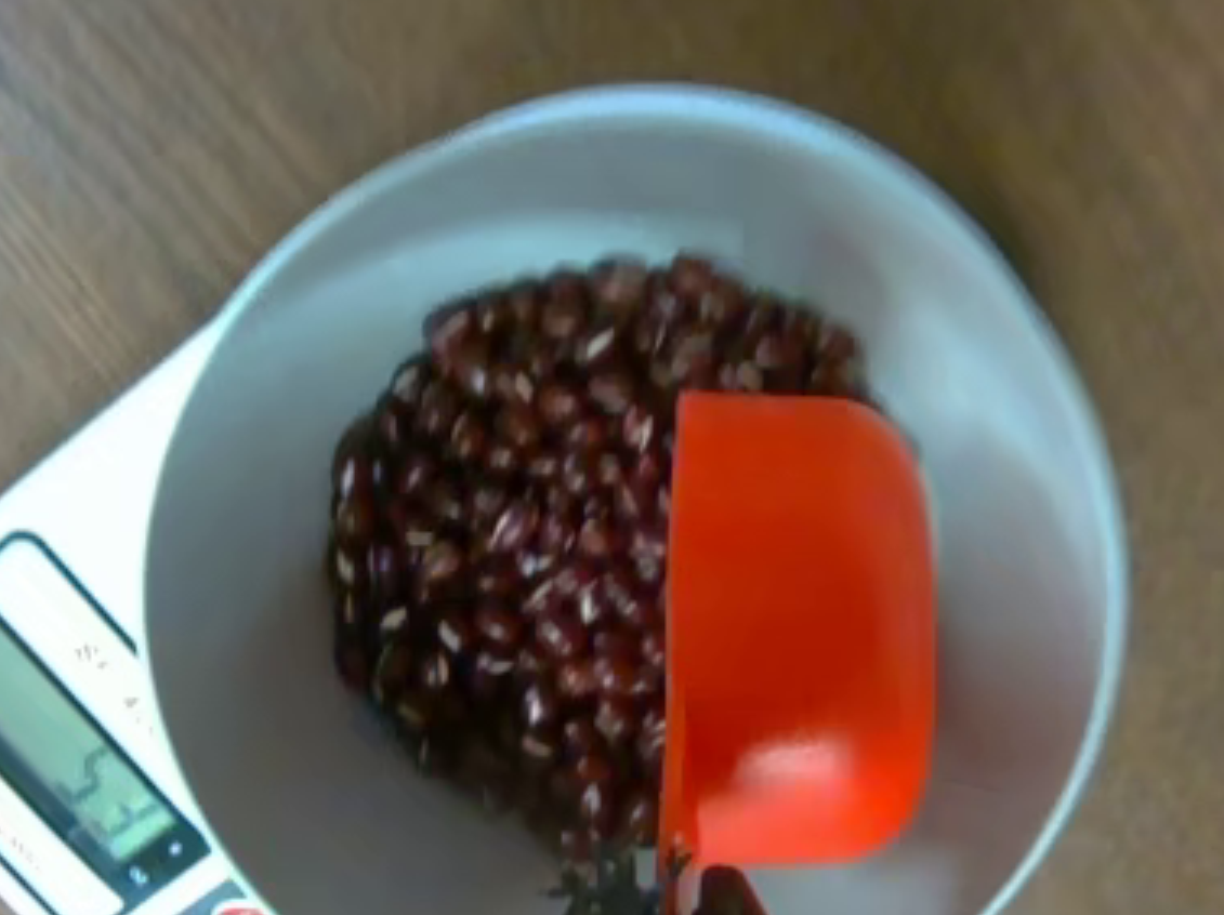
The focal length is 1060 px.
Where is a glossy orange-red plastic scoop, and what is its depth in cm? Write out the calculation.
Pixel: (803, 585)
Edges: (794, 860), (807, 400)
Size in pixels = sqrt((807 - 794)^2 + (860 - 400)^2) = 460 px
Actual size ≈ 4.9 cm
Depth = focal length * actual size / size in pixels = 1060 * 4.9 / 460 = 11.3 cm
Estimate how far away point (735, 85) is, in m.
0.198
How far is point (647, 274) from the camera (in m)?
0.156
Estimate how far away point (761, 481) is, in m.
0.109
